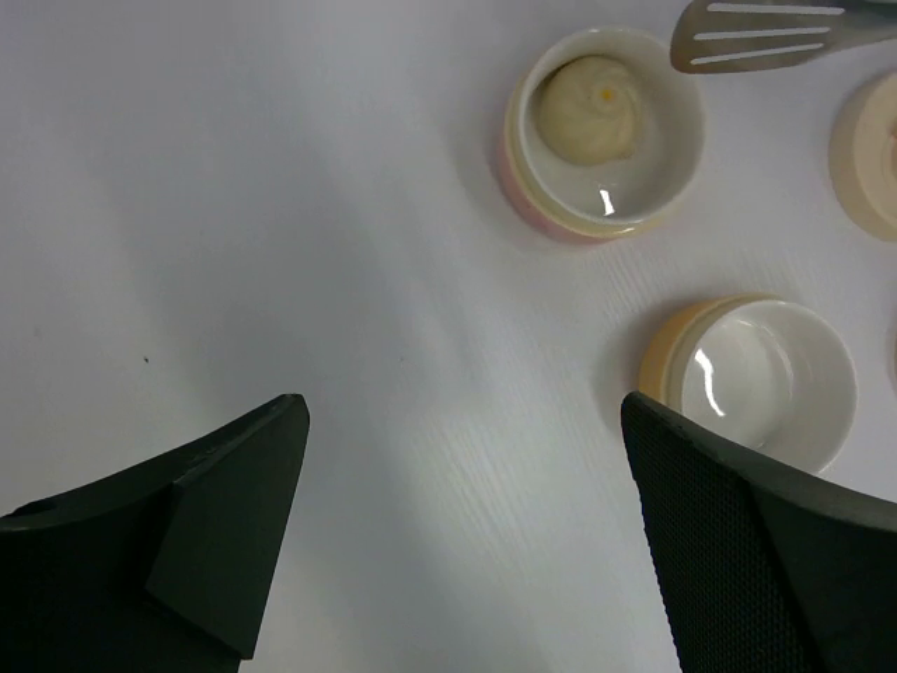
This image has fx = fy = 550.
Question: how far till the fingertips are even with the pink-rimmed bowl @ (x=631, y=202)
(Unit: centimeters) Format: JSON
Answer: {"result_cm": 19.9}

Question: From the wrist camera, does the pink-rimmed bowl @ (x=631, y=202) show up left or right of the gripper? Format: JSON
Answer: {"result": "right"}

